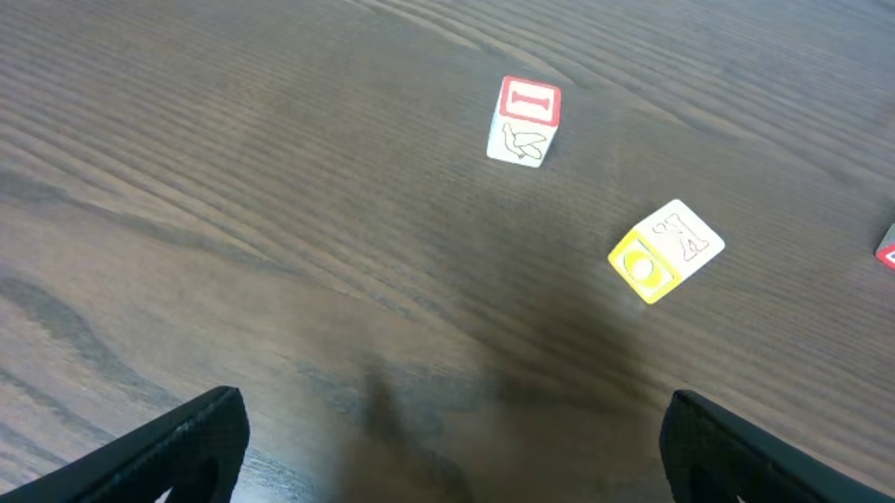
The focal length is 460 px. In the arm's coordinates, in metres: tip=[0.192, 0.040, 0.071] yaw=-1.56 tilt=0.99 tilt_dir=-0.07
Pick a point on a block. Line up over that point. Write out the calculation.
Block: pixel (669, 245)
Going straight down, the gripper lands at: (417, 456)
Offset right in the picture: about 0.100 m
Offset up in the picture: about 0.080 m
Picture right, in the arm's axes = (cos(yaw), sin(yaw)) = (cos(-1.56), sin(-1.56)) = (0.011, -1.000)
Picture up, in the arm's axes = (-sin(yaw), cos(yaw)) = (1.000, 0.011)
Move = offset right * picture right + offset up * picture up = 0.100 * (0.011, -1.000) + 0.080 * (1.000, 0.011) = (0.081, -0.099) m
New position = tip + move = (0.192, 0.040) + (0.081, -0.099) = (0.273, -0.059) m
Length of the move = sqrt(0.081^2 + (-0.099)^2) = 0.128 m
Lined up before the move (within 0.02 m)? 0.128 >= 0.02, so no
